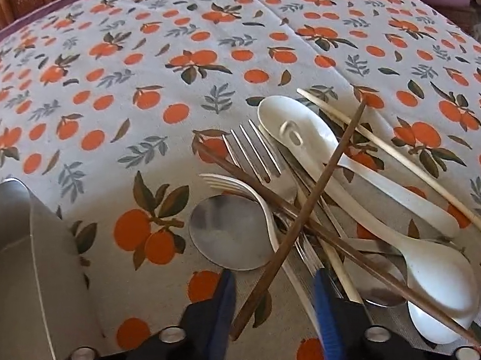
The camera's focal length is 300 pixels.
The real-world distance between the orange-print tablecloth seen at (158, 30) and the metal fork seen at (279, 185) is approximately 25.6 centimeters.
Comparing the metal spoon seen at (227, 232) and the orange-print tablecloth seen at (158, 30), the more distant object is the orange-print tablecloth.
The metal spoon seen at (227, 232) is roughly 4.2 centimeters across.
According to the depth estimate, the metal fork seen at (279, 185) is 18.5 centimeters from the camera.
